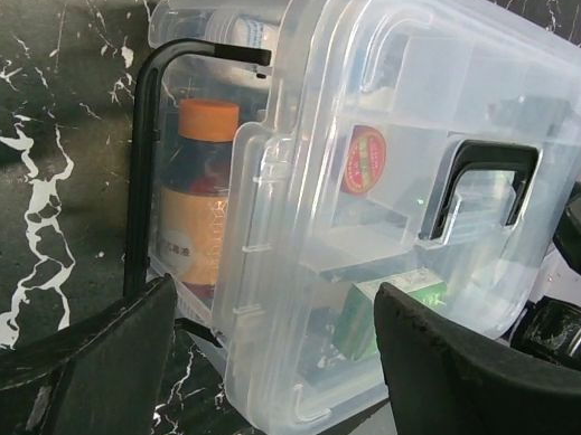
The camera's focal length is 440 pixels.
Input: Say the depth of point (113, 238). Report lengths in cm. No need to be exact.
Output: approx. 23 cm
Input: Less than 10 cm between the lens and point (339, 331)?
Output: no
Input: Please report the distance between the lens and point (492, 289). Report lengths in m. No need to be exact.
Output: approx. 0.25 m
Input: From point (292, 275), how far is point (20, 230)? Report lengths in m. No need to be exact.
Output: approx. 0.14 m
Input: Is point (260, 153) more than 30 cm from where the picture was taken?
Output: no
